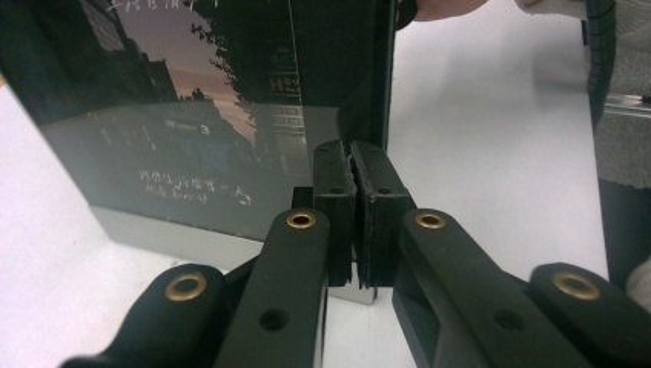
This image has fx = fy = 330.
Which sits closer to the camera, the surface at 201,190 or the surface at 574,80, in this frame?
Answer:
The surface at 201,190 is nearer the lens.
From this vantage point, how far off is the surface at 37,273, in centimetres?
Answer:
I'd say 19.0 cm.
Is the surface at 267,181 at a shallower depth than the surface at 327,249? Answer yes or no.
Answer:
no
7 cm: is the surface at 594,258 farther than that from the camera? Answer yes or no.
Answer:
yes
